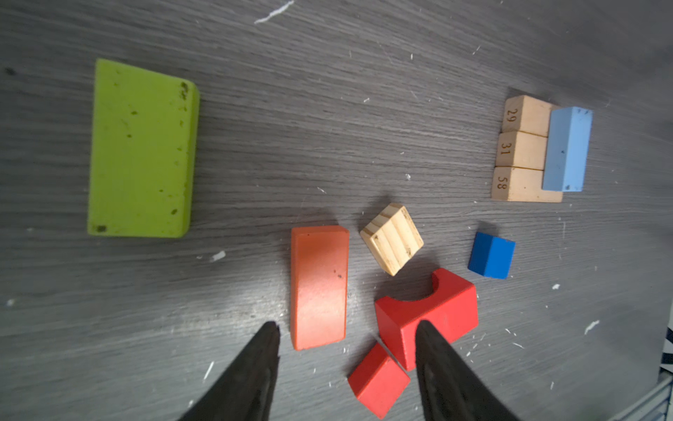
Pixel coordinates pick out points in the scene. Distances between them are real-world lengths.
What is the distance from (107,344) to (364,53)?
184mm

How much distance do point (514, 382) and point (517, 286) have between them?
0.097 m

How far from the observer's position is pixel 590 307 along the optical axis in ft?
0.932

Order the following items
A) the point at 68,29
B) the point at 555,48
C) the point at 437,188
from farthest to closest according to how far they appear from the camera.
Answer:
the point at 555,48, the point at 437,188, the point at 68,29

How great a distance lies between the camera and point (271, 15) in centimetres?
11.5

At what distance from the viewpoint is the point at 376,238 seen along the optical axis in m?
0.136

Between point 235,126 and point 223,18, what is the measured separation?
4.5cm

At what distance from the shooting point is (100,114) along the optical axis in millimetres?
84

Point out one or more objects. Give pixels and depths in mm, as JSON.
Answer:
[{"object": "ridged block", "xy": [391, 239], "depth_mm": 141}, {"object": "orange block", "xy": [318, 288], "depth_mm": 123}, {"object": "red arch", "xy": [447, 309], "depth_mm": 144}, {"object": "green block", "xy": [142, 149], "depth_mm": 90}, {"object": "dark blue cube", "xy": [491, 255], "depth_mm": 178}, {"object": "red cube", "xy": [379, 381], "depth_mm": 148}]

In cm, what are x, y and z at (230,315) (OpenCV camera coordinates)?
(-6.0, 5.6, 12.3)

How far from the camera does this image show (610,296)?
30.5 cm

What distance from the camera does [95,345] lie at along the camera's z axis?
10.2 cm

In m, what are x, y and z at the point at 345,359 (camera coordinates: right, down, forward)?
(0.000, 0.097, 0.154)

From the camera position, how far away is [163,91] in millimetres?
90

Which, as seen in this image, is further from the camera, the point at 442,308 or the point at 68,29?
the point at 442,308

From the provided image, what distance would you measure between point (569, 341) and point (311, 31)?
39.5cm

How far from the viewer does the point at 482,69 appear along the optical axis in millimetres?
174

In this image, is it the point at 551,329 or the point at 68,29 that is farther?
the point at 551,329
